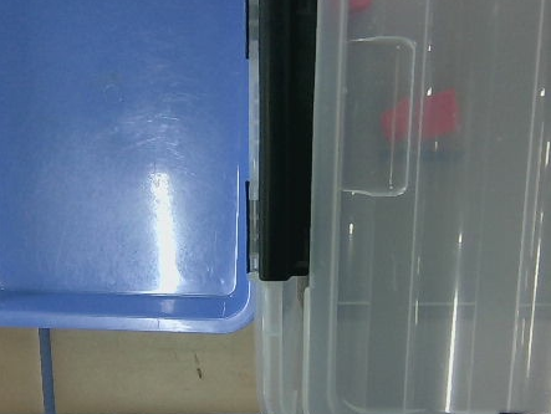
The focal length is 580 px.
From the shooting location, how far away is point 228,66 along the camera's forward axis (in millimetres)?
475

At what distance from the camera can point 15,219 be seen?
1.629 ft

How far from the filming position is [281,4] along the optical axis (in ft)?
0.996

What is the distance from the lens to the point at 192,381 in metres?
0.515

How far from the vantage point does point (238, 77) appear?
476 mm

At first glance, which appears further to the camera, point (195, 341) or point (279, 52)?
point (195, 341)

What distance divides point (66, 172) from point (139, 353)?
17.1 centimetres

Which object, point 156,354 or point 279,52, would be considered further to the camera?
point 156,354

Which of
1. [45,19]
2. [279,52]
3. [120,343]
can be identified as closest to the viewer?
[279,52]

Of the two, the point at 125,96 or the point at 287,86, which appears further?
the point at 125,96

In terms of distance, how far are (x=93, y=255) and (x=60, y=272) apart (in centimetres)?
3.4

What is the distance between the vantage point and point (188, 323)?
482 mm

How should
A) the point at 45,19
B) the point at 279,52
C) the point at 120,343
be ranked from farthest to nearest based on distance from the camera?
the point at 120,343
the point at 45,19
the point at 279,52

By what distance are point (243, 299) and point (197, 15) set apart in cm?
23.8

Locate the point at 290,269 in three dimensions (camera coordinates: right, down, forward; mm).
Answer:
(8, 35, 322)

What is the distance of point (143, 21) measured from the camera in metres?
0.471

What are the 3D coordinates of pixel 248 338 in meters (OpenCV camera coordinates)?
(-0.024, 0.117, 0.508)

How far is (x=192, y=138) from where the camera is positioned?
1.588 feet

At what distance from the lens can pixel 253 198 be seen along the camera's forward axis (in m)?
0.325

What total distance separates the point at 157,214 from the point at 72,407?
0.195 meters

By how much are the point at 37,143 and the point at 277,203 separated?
0.269 m

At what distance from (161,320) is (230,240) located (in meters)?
0.088

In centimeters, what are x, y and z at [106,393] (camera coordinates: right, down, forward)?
(-15.2, 16.8, 51.8)
